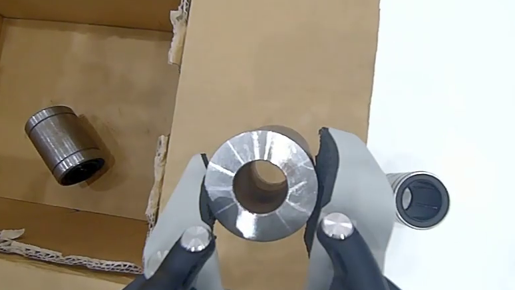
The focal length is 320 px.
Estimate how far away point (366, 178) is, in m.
0.097
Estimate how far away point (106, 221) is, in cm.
32.4
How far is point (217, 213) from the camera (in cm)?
10.4
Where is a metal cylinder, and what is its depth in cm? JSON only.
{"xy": [55, 132], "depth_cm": 31.4}
